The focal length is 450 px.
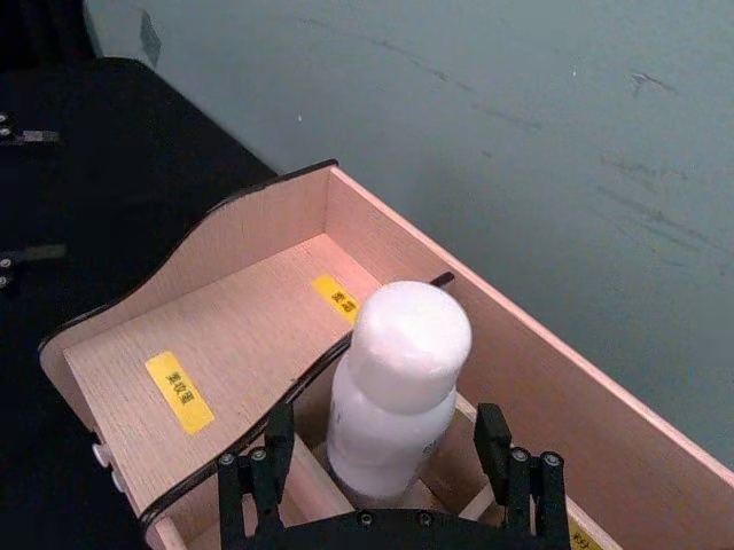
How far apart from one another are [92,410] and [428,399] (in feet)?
0.555

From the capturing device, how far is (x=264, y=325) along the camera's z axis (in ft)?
0.842

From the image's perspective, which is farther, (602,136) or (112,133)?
(112,133)

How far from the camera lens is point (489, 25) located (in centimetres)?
26.1

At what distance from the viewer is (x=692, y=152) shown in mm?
215

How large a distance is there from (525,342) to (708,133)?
12.8 centimetres

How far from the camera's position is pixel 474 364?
0.253m

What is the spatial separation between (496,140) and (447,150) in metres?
0.042

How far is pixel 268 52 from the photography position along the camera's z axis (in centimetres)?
43.3

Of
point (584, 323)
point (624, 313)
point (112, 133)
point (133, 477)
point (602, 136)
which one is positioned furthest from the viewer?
point (112, 133)

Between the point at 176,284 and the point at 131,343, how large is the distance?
0.129ft

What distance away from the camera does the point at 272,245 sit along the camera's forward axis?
0.954ft

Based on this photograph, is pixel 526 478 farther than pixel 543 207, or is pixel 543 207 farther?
pixel 543 207

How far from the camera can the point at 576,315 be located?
304 millimetres

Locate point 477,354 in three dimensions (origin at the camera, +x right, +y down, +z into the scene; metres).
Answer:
(0.062, 0.043, 0.246)

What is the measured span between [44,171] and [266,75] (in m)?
0.251

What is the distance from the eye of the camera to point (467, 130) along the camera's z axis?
0.998ft

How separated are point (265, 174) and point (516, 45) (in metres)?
0.320

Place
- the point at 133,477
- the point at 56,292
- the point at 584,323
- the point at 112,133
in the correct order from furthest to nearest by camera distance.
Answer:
1. the point at 112,133
2. the point at 56,292
3. the point at 584,323
4. the point at 133,477

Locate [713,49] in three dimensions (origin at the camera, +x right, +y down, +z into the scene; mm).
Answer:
(151, -97, 193)

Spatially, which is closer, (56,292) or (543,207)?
(543,207)

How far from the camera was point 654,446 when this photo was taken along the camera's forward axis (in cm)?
18.3

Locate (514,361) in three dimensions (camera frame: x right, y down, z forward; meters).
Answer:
(0.075, 0.043, 0.226)
